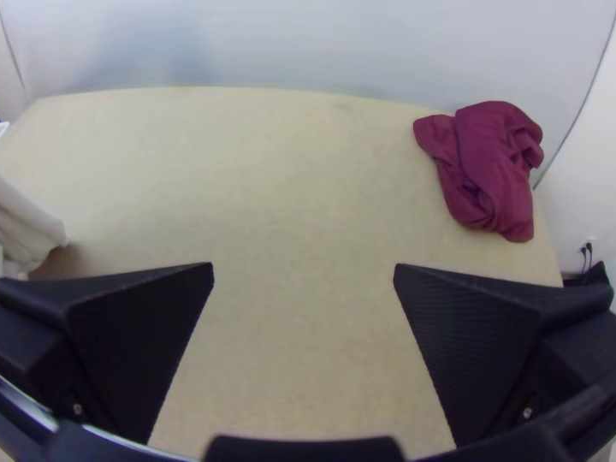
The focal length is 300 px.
Relative to the camera, the surface at (x=63, y=269) sits at a depth of 26.5 cm.
Relative to the camera, the surface at (x=273, y=249) sits at a depth of 29.8 cm.
Relative to the camera, the surface at (x=397, y=70) sits at a depth of 52.0 cm.
Relative to the camera, the surface at (x=254, y=207) sits at a depth of 32.7 cm.
